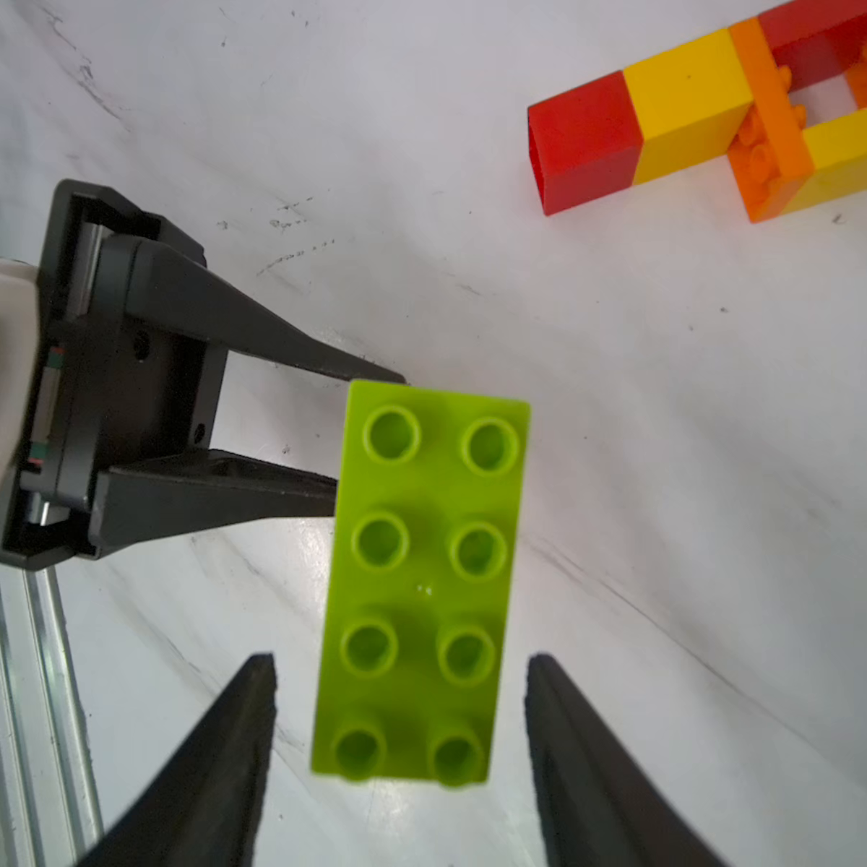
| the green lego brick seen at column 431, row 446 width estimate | 0.028 m. |
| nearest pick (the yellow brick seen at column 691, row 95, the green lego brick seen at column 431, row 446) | The green lego brick. |
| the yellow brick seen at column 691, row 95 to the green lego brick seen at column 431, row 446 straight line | 0.195 m. |
